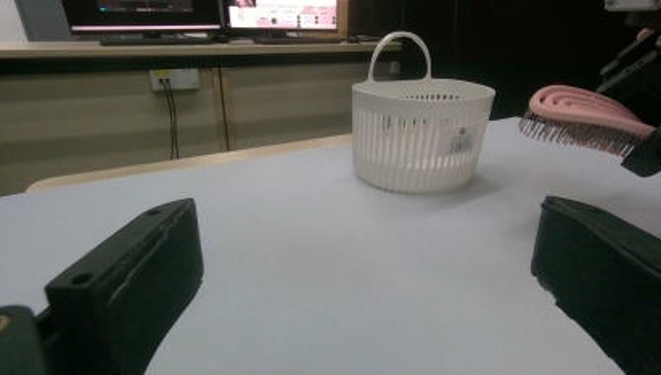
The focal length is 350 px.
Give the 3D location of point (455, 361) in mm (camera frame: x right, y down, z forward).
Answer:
(69, 95, 190)

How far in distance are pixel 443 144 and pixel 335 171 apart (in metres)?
0.133

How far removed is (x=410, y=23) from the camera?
59.39 inches

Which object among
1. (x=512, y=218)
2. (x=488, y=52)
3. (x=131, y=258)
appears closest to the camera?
(x=131, y=258)

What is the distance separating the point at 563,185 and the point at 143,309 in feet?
1.498

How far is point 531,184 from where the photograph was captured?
1.324ft

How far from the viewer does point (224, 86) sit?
1.441 metres

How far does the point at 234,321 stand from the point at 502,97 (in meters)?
1.148

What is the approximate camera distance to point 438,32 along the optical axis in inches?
53.25

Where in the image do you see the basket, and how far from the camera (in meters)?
(422, 132), 0.340 meters

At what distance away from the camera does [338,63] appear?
1.633 meters

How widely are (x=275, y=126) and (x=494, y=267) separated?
146.2cm

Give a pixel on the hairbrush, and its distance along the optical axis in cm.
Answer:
[584, 116], 25.5 cm

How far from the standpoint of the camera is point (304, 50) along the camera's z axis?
4.905 ft

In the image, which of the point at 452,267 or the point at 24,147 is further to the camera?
the point at 24,147

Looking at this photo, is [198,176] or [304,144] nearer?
[198,176]

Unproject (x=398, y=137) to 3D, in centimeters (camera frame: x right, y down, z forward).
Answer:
(6.7, -5.0, 34.9)

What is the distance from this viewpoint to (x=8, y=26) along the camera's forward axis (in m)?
1.884

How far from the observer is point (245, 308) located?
223mm
